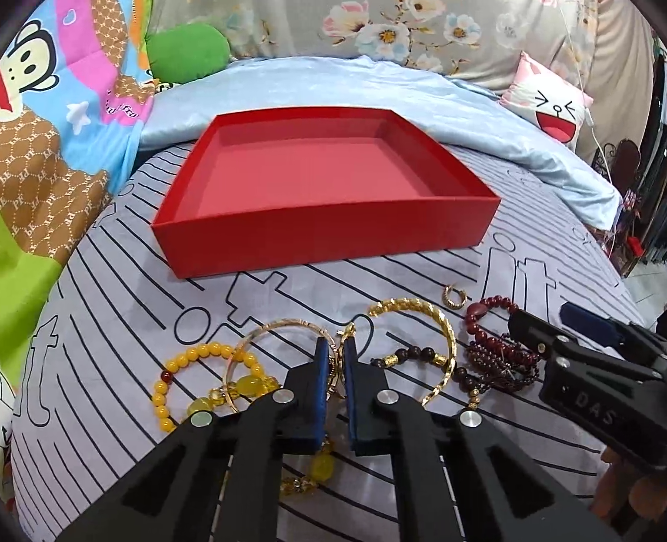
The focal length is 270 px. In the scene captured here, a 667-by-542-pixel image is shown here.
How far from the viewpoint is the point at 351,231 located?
6.50 inches

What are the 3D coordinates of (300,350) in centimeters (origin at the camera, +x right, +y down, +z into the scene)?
(-1.8, 4.3, 14.2)

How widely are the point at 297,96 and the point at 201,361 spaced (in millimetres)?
437

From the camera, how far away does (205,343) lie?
5.44 inches

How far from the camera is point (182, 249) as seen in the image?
0.480 feet

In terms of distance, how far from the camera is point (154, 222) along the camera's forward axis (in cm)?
13.1

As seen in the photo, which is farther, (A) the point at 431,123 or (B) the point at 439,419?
(A) the point at 431,123

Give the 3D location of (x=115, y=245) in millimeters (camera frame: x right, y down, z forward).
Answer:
(-200, -25, 184)

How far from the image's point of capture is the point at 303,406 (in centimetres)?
7.5

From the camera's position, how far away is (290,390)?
0.081 m

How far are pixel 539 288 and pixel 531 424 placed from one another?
0.399ft

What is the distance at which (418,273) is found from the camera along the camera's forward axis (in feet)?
0.600

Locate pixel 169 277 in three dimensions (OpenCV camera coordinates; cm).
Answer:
(-11.9, 0.4, 16.8)

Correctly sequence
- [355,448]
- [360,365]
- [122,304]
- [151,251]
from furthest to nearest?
1. [151,251]
2. [122,304]
3. [360,365]
4. [355,448]

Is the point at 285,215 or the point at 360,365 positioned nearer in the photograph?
the point at 360,365

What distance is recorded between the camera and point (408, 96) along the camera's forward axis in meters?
0.480

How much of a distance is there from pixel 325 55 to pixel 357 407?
1172 mm

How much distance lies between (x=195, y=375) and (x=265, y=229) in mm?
92

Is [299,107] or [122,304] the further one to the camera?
[299,107]

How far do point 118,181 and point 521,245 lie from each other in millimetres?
500

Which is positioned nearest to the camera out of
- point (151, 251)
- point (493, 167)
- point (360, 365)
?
point (360, 365)

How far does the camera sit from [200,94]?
43.1 cm

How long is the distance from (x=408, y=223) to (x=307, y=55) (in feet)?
3.481
